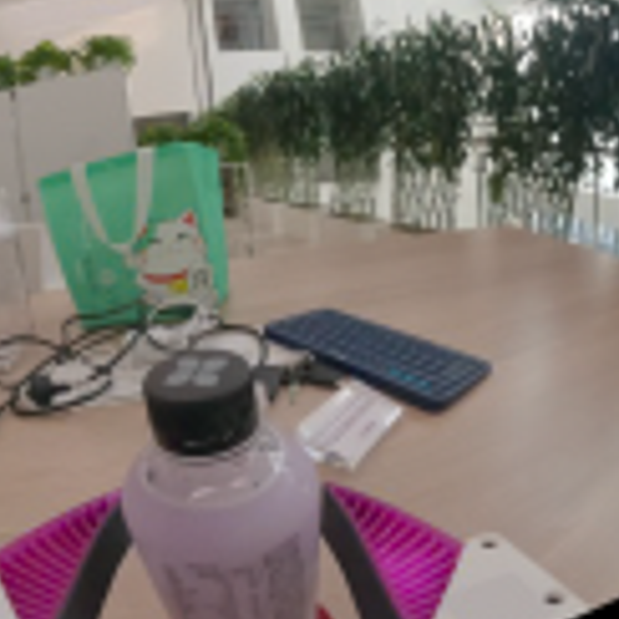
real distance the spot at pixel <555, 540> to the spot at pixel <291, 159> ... 436.4cm
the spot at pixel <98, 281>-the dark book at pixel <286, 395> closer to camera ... Not visible
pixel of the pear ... No pear visible
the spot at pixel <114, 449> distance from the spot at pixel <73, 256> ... 37.0cm
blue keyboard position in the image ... <383, 357>
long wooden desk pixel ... <550, 393>
